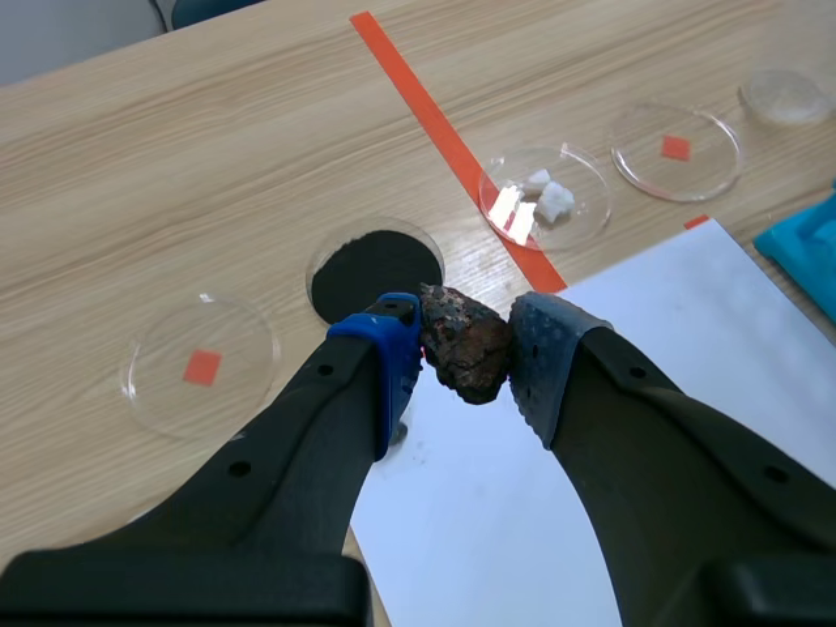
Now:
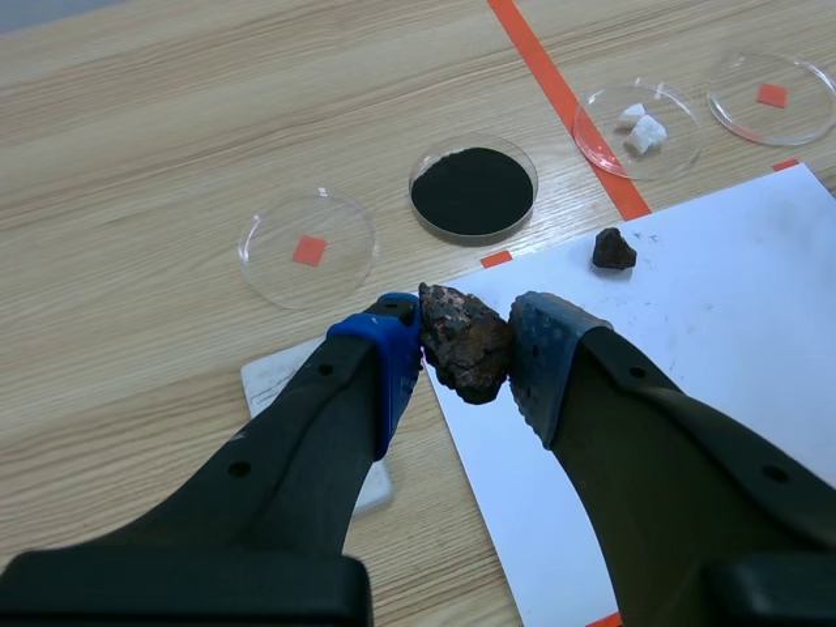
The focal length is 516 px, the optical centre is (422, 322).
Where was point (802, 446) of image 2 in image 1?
hidden
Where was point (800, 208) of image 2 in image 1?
[715, 267]
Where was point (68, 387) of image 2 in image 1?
out of view
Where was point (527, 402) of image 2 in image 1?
on the gripper
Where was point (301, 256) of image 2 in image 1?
[192, 375]
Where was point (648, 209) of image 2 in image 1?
[564, 284]
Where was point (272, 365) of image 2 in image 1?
hidden
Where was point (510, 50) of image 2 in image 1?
[408, 118]
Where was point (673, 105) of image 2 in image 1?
[579, 165]
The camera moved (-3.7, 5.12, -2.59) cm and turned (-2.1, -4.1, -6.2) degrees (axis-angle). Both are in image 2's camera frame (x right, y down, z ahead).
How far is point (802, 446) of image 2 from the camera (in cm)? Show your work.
Match in image 1: hidden, so can't triangulate
Depth by eye ≈ 27.6 cm
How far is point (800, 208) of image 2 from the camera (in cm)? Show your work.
Match in image 1: (715, 267)
Lens distortion: small
With the camera's turn undone = (715, 267) rotated by (2.1, 4.1, 6.2) degrees = (773, 281)
Parallax in y = 281 - 208 = 73 px
Pixels from centre = 281 - 322 = -41 px
Depth = (focal length · move down - pixels from centre · move ahead) / parallax = (516 · 5.12 - (-41) · (-2.59)) / 73 = (2641.92 - 106.19) / 73 = 2535.73 / 73 = 34.7 cm
